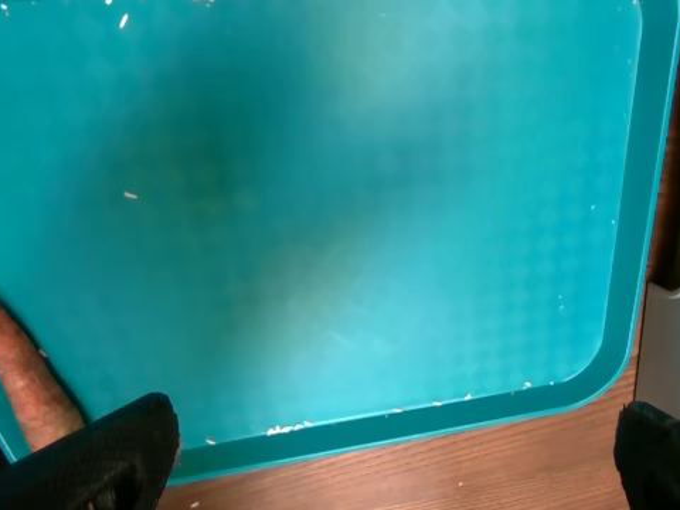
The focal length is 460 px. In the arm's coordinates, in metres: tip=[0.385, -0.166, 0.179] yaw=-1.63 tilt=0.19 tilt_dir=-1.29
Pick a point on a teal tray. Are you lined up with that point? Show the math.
Teal tray: pixel (301, 200)
Going straight down, the gripper lands at: (340, 194)
Gap right in the picture ≈ -0.022 m
Gap up in the picture ≈ -0.002 m
Picture right, in the arm's axes = (cos(yaw), sin(yaw)) = (cos(-1.63), sin(-1.63)) = (-0.059, -0.998)
Picture up, in the arm's axes = (-sin(yaw), cos(yaw)) = (0.998, -0.059)
Move = gap right × picture right + gap up × picture up = -0.022 × (-0.059, -0.998) + (-0.002) × (0.998, -0.059) = (-0.001, 0.022) m
Goal = tip + move = (0.385, -0.166) + (-0.001, 0.022) = (0.384, -0.144) m
Distance to move = √((-0.001)² + 0.022²) = 0.022 m
Lined up (within 0.02 m)? 0.022 ≥ 0.02, so no
